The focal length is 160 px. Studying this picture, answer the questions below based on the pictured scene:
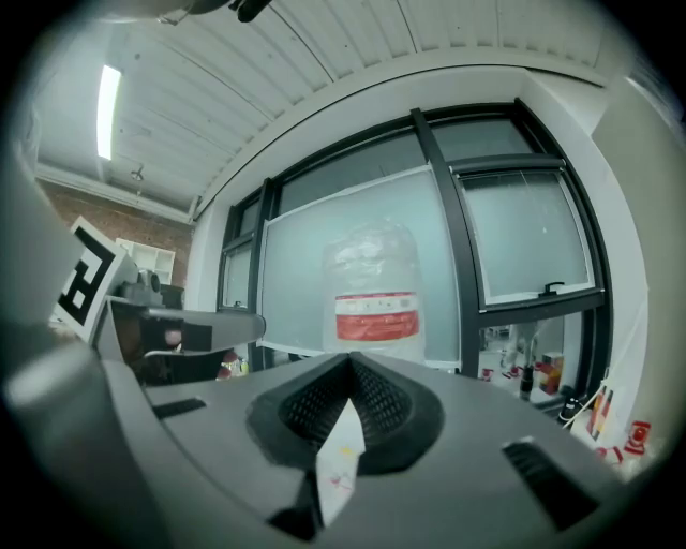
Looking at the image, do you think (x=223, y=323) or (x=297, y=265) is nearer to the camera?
(x=223, y=323)

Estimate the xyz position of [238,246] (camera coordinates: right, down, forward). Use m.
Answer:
(-1.293, -0.345, 1.716)

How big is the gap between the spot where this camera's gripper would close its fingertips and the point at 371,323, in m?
0.22

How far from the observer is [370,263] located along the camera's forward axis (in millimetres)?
335

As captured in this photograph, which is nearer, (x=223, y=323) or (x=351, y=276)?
(x=223, y=323)

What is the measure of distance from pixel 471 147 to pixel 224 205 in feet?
9.79

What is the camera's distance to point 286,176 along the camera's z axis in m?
1.60

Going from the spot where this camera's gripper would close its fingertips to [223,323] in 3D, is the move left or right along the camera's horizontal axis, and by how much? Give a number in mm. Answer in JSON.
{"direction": "left", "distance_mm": 81}

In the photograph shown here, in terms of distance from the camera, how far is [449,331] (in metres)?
0.73

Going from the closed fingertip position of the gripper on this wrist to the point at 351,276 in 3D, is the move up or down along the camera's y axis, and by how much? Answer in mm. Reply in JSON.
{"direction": "up", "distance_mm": 51}

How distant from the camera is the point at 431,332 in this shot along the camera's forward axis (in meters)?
0.78

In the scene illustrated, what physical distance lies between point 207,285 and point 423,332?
240.8cm

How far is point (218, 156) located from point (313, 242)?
6.036 ft

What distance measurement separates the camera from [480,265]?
0.65 meters

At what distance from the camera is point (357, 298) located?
33.2 cm

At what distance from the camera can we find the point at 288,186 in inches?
65.17

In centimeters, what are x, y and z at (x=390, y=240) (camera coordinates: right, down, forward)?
(9.5, -7.4, 34.2)

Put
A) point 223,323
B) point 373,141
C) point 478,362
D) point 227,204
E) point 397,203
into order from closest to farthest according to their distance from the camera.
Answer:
1. point 223,323
2. point 478,362
3. point 397,203
4. point 373,141
5. point 227,204

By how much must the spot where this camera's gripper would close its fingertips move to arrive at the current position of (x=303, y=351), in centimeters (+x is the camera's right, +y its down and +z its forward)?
(-31.4, 51.9, 102.4)

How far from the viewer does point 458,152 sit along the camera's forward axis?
0.86 m

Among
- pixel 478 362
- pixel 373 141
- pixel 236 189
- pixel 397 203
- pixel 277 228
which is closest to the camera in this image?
pixel 478 362

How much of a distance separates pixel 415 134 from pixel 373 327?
1.53m

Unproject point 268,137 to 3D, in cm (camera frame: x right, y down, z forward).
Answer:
(-78.2, -137.2, 124.3)

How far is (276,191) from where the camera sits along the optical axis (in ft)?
5.59

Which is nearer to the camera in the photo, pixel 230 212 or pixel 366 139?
pixel 366 139

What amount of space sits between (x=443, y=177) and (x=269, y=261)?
152.3 centimetres

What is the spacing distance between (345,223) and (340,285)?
852 mm
